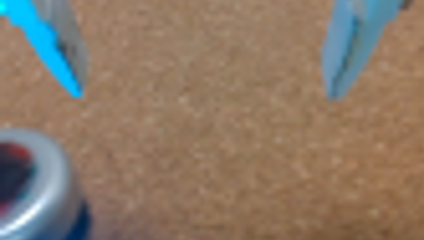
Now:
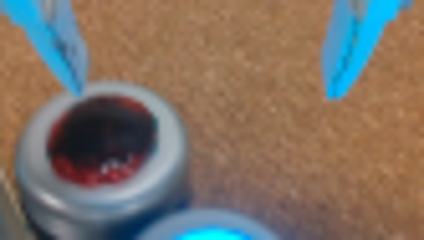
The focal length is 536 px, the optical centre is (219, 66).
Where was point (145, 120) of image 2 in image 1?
[23, 162]
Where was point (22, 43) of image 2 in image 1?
out of view
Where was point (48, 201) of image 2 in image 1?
out of view
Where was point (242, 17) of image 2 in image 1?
[202, 57]
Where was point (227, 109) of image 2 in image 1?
[155, 151]
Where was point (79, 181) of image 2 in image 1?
out of view
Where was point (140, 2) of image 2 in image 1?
[108, 44]
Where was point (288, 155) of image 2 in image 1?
[202, 201]
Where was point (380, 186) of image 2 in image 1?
[290, 239]
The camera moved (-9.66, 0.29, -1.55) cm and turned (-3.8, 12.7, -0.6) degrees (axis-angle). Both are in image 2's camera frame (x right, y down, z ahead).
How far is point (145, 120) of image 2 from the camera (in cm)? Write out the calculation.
Same point in image 1: (23, 162)
Lens distortion: small
With the camera's turn undone = (23, 162) rotated by (3.8, -12.7, 0.6) degrees = (-124, 132)
Parallax in x = -124 - 145 = -269 px
Pixels from centre = -124 - 219 = -343 px
Depth = (focal length * move right - pixels from centre * move ahead) / parallax = (536 * (-9.66) - (-343) * (-1.55)) / (-269) = (-5177.76 - 531.65) / (-269) = -5709.41 / (-269) = 21.2 cm
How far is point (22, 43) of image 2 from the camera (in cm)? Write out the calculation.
Same point in image 1: out of view, so can't triangulate
Estimated depth ≈ 30.5 cm
